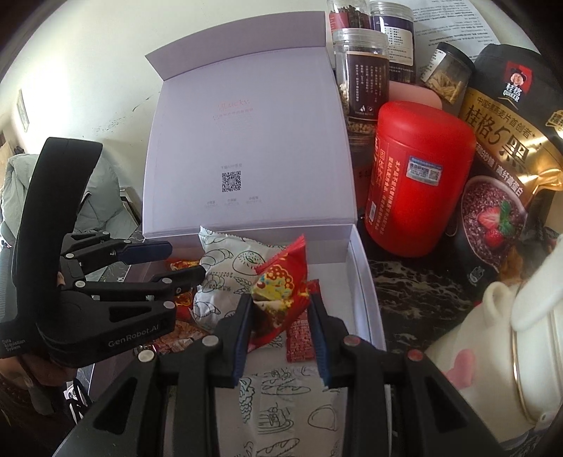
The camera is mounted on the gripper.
1. Could you check if the point at 285,415 is closer to the camera than 190 mm? Yes or no?
yes
2. Could you check if the point at 398,202 is closer to the camera than 79 mm? Yes or no?
no
3. Could you check if the point at 286,160 is closer to the camera than 100 mm? Yes or no?
no
4. Could you check if the point at 277,172 is closer to the camera than 400 mm? Yes or no?
yes
5. Could you check if the point at 322,145 is closer to the camera than 300 mm? Yes or no?
yes
